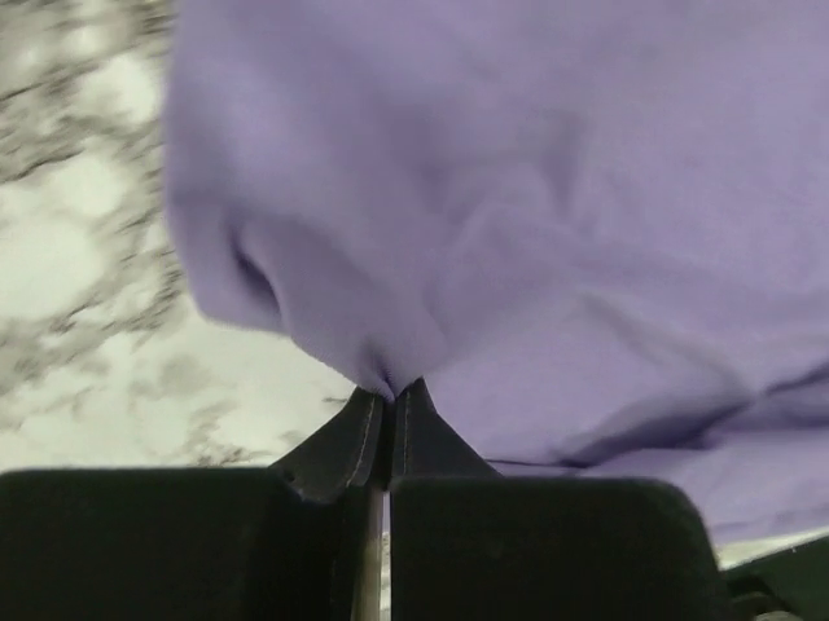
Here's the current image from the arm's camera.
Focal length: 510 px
**how far left or right do the fingers have to go to be in line with the cloth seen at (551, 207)
Reply in plain English.**
The lateral offset of the cloth from the gripper fingertips is 54 mm right.

**Going 120 mm along the direction the fingers point: short of the cloth still? Yes or no?**
no

